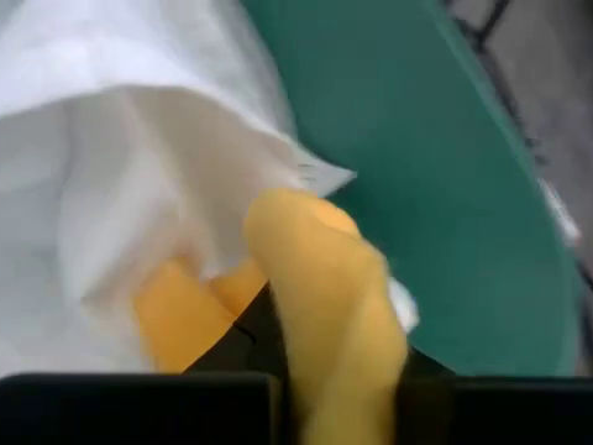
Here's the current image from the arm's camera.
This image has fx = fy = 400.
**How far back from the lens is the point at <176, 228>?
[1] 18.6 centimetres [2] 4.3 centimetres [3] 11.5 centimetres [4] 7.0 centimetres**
3

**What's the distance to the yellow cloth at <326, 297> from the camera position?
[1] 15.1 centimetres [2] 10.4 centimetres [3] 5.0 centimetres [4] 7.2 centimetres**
4

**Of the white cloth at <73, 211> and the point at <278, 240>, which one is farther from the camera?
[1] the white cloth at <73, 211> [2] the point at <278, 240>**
1

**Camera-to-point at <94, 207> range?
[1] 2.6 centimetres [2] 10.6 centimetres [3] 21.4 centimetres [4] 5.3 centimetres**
2

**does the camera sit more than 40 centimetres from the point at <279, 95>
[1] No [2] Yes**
1

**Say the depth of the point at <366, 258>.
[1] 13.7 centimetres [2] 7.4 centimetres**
2

